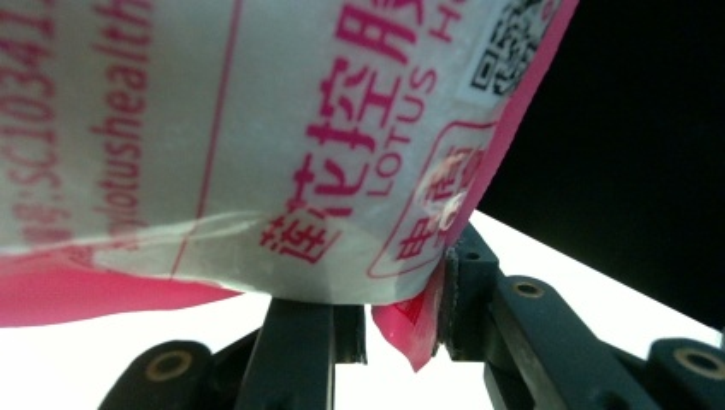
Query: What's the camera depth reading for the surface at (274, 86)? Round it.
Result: 2 in
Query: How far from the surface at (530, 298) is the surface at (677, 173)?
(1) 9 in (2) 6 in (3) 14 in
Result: 1
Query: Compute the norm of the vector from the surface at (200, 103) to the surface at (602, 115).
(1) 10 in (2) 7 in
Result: 1
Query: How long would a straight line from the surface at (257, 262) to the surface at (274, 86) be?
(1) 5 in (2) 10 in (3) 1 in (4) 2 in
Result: 3
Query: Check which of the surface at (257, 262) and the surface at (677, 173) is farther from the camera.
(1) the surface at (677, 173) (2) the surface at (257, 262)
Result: 1
